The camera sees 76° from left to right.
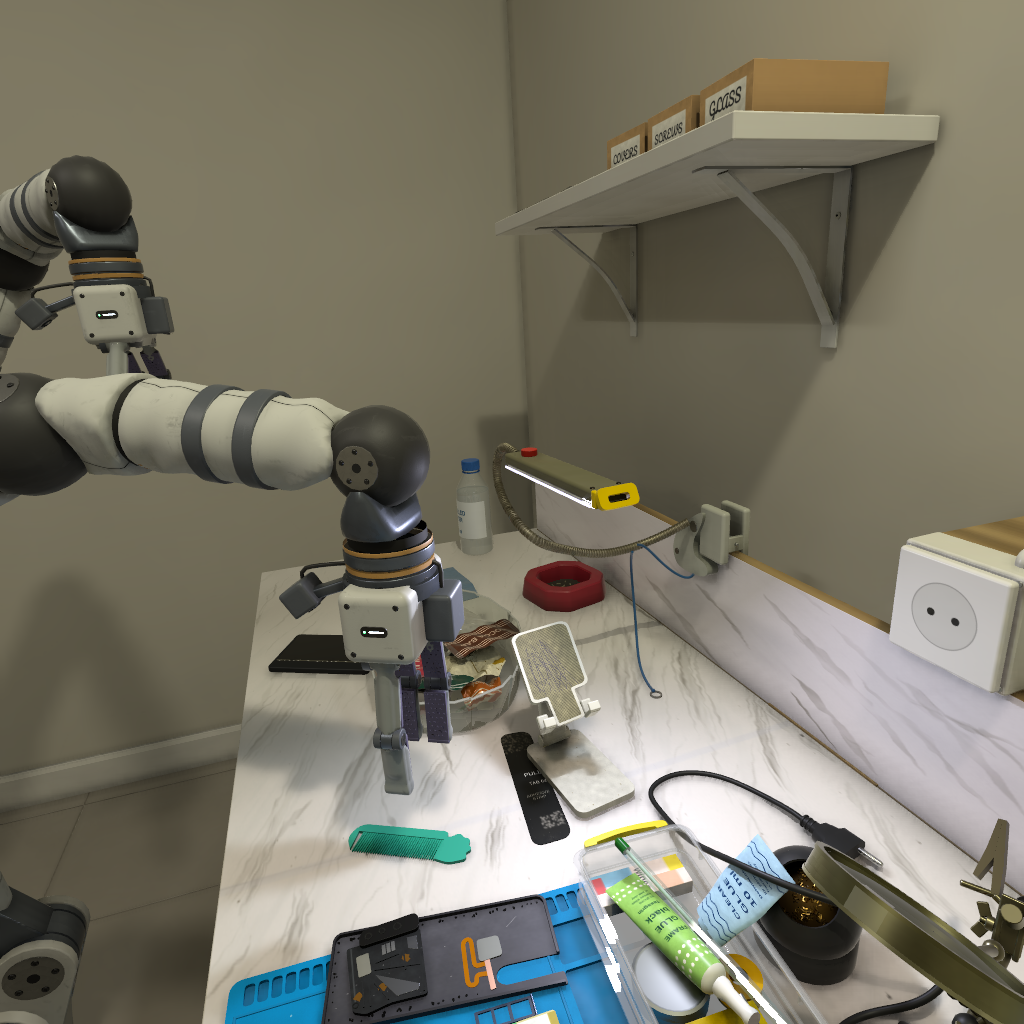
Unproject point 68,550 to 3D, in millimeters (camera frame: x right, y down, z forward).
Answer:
(-1080, 94, 1586)

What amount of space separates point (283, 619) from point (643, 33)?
1.069 meters

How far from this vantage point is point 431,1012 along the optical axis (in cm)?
41.2

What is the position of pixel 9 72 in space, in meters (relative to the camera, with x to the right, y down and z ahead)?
(-1.014, -0.887, 1.314)

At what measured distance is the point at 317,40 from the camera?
1.456 metres

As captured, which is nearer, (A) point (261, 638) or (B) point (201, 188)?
(A) point (261, 638)

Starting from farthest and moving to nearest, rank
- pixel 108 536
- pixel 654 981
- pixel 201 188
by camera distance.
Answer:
pixel 108 536
pixel 201 188
pixel 654 981

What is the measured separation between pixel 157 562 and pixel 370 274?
0.906m

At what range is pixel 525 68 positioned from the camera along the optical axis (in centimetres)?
149.8

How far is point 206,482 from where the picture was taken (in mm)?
1639

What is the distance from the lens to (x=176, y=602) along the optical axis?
5.566 ft

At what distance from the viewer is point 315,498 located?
1732 millimetres

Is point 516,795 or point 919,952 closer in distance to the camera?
point 919,952

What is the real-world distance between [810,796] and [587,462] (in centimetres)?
98.8

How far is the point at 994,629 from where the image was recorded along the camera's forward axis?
0.443m

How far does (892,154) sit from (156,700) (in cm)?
193.3

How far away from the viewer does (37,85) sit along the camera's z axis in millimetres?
1333

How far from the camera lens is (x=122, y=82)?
137.3 cm

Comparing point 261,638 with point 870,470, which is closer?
point 870,470

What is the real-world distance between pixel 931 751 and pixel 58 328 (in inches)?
68.87

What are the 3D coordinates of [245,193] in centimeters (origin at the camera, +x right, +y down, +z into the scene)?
(-61.1, -73.1, 149.4)

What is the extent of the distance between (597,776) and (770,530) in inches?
18.45

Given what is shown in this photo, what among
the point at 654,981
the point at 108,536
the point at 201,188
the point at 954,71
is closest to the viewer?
the point at 654,981
